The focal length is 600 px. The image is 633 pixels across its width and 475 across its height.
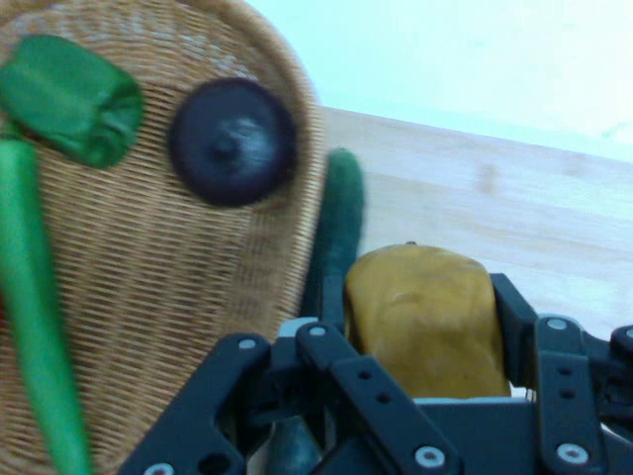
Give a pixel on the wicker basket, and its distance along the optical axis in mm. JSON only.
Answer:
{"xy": [168, 297], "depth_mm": 400}

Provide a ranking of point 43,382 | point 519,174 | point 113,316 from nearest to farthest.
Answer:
point 43,382, point 113,316, point 519,174

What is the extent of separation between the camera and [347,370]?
4.56 inches

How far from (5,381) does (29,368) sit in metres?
0.034

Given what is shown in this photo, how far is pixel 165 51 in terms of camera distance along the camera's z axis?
1.379 feet

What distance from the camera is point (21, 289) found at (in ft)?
1.217

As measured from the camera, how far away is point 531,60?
0.470 metres

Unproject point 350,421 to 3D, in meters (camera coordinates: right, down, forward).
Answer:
(0.006, 0.033, 0.108)

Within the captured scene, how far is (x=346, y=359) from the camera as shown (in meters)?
0.120

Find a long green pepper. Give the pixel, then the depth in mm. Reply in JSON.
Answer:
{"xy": [35, 327], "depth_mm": 370}

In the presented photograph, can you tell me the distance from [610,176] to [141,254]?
1.114ft

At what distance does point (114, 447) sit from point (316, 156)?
0.729 ft

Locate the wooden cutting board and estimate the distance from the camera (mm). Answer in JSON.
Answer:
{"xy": [495, 208], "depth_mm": 432}

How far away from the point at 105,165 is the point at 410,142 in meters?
0.216

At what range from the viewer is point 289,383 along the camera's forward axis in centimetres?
13.8

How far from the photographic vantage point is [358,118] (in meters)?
0.442

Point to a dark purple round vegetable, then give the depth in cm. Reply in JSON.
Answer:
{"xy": [231, 141], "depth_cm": 35.6}

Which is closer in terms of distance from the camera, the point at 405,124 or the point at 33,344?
the point at 33,344

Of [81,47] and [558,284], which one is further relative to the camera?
[558,284]

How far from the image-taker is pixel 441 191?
433 mm

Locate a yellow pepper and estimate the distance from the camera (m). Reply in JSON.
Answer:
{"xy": [427, 317], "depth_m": 0.163}

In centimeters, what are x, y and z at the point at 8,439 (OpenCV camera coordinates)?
(-19.4, 12.8, 37.9)

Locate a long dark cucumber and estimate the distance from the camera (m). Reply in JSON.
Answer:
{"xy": [338, 223], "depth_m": 0.389}
